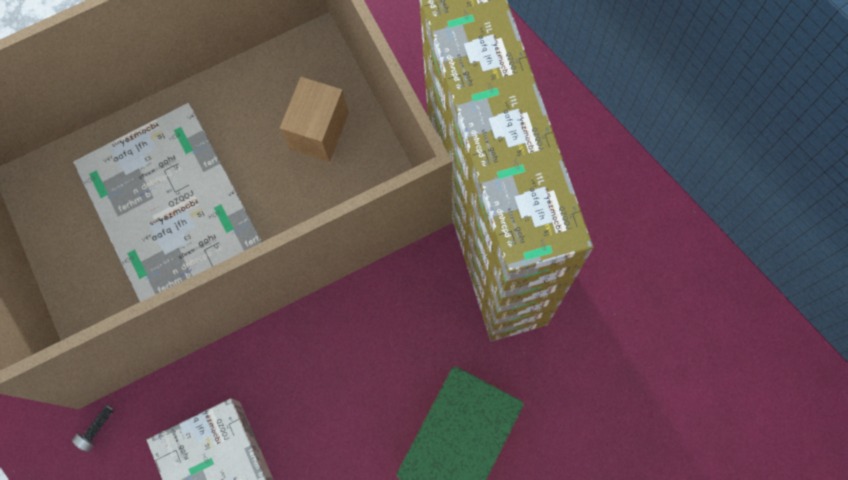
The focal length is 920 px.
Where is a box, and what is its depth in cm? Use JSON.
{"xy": [501, 165], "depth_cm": 57.4}
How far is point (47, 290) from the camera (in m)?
0.85
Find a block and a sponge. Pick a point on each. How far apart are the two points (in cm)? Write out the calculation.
Block: pixel (314, 119), depth ≈ 83.1 cm
Sponge: pixel (461, 431), depth ≈ 77.6 cm
Difference in the image plane ≈ 30.1 cm
Depth difference = 83.1 − 77.6 = 5.5 cm
Distance = √(difference in the image plane² + depth difference²) = √(30.1² + 5.5²) = 30.6 cm
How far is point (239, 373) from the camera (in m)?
0.83
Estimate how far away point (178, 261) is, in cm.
84.4
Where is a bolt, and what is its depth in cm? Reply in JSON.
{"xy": [92, 430], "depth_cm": 80.9}
